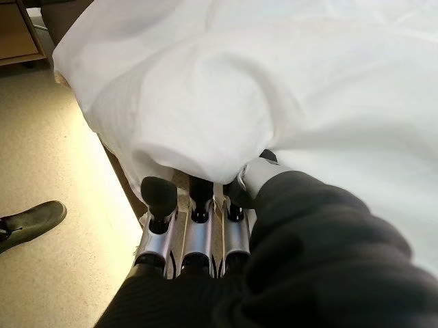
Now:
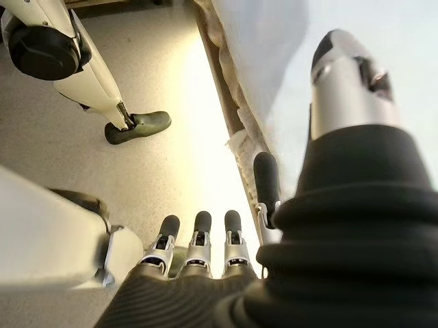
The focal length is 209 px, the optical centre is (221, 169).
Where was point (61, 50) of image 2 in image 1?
out of view
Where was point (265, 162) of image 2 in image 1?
moved
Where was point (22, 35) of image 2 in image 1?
out of view
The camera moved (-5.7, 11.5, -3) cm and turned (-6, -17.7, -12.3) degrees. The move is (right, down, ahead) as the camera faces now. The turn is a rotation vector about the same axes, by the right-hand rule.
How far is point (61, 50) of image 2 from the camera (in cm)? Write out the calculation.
Same point in image 1: out of view, so can't triangulate
Estimated depth ≈ 28.1 cm
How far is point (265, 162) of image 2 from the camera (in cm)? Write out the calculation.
Same point in image 1: it moved, so can't triangulate
Estimated depth ≈ 11.0 cm
